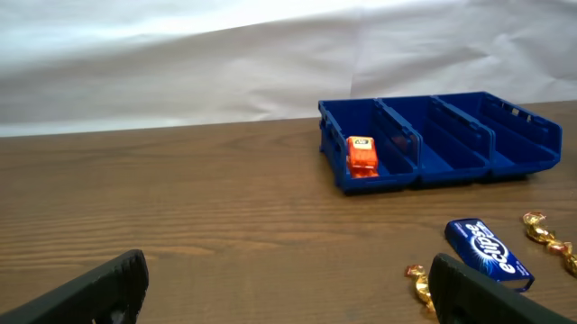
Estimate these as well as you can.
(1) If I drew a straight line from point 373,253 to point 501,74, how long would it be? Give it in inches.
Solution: 22.3 in
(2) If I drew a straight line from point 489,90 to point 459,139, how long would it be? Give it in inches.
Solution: 12.4 in
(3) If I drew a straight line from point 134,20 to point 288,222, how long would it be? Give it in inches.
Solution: 17.7 in
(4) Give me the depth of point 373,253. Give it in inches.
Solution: 12.4 in
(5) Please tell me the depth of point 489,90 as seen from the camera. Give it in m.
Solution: 0.643 m
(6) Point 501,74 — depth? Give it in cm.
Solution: 62.6 cm
